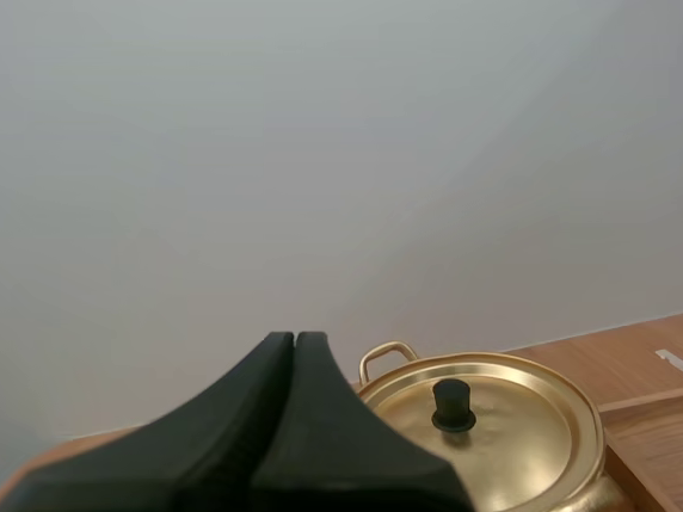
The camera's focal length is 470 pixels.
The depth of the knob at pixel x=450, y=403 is 286 millimetres.
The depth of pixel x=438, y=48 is 417 millimetres.
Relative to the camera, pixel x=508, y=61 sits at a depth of 423 millimetres.
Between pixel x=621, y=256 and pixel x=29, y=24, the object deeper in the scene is pixel x=621, y=256.
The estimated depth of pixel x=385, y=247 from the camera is 473 millimetres.
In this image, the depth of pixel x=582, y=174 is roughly 458 millimetres.
